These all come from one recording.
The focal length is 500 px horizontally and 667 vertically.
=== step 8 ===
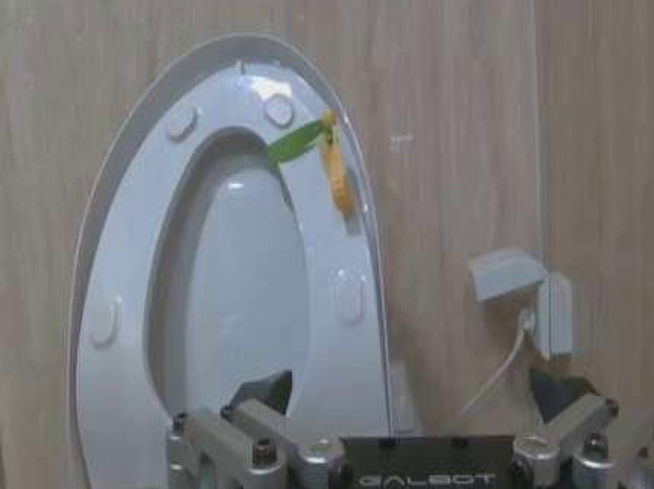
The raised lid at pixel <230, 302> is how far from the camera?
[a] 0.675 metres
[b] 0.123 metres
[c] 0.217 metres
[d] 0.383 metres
[a]
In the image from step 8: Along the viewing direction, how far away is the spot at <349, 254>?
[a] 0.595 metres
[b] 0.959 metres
[a]
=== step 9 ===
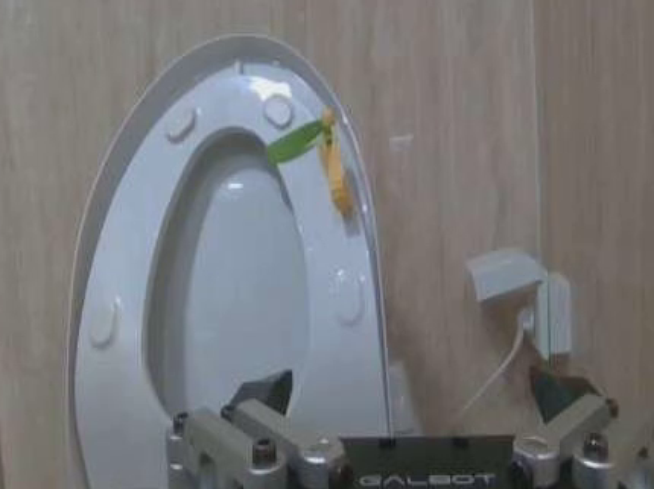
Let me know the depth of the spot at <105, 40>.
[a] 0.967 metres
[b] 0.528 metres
[a]
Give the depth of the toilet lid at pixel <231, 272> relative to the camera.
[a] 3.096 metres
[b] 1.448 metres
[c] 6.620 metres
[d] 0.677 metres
[d]
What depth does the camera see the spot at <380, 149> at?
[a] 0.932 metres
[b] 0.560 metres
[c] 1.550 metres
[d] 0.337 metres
[a]
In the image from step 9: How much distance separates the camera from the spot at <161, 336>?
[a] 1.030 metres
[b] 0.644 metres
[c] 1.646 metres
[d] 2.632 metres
[b]
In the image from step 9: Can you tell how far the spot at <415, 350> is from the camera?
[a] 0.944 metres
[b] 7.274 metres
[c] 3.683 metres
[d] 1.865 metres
[a]
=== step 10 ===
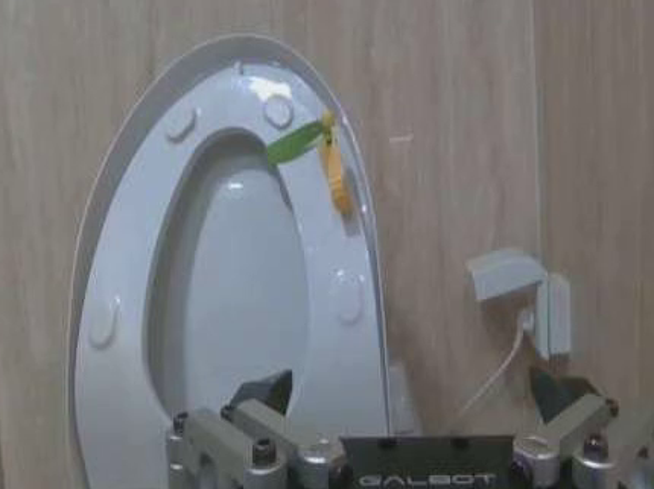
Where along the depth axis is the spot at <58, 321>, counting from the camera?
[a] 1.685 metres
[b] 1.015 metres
[b]
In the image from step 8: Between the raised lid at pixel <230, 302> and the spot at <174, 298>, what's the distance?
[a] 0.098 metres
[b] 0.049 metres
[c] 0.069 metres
[c]
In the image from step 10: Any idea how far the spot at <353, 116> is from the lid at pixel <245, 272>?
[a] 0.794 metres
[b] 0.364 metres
[b]
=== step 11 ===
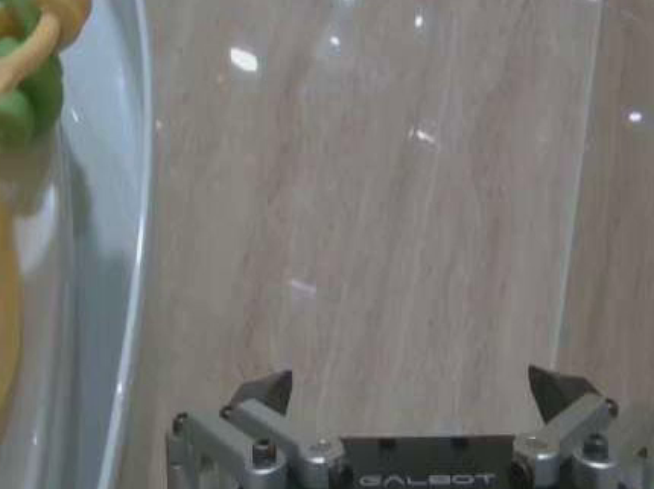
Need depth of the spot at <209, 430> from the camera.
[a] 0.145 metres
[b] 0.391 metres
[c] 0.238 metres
[a]
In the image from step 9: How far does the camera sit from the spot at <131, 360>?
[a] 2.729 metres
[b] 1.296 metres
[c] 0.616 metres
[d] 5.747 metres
[c]
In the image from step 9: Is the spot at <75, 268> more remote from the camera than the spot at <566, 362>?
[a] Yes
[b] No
[b]
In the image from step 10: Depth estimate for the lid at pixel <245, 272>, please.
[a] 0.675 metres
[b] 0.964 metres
[a]
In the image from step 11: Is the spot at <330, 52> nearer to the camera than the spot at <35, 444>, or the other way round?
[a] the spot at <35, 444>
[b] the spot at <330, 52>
[a]
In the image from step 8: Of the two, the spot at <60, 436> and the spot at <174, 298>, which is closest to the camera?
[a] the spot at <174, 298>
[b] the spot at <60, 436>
[a]
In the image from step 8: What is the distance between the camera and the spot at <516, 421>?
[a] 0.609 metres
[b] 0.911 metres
[b]
